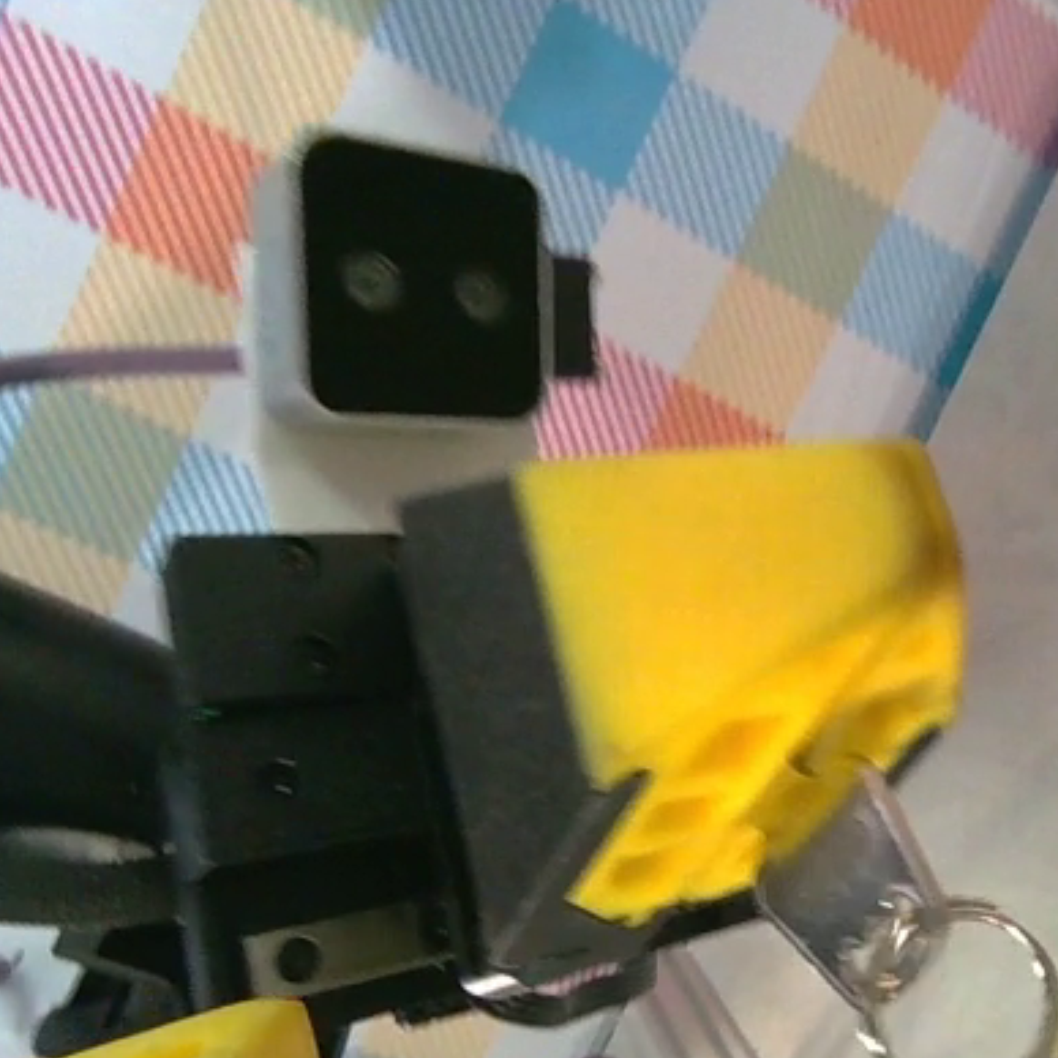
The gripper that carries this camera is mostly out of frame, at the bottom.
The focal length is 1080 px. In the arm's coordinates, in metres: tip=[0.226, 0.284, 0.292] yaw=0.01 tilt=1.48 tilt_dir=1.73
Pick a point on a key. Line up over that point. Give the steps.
Key: pixel (857, 879)
Spot straight below the gripper: right of the image
Offset right in the image ≈ 0.002 m
Offset up in the image ≈ 0.028 m
Image right, in the arm's axes = (cos(yaw), sin(yaw)) = (cos(0.01), sin(0.01)) = (1.000, 0.010)
Image up, in the arm's axes = (-sin(yaw), cos(yaw)) = (-0.010, 1.000)
Move = offset right · image right + offset up · image up = 0.002 · (1.000, 0.010) + 0.028 · (-0.010, 1.000) = (0.002, 0.028) m
Goal = tip + move = (0.226, 0.284) + (0.002, 0.028) = (0.228, 0.312) m
Length of the move = √(0.002² + 0.028²) = 0.028 m
Lined up before the move (within 0.02 m)? 0.028 ≥ 0.02, so no
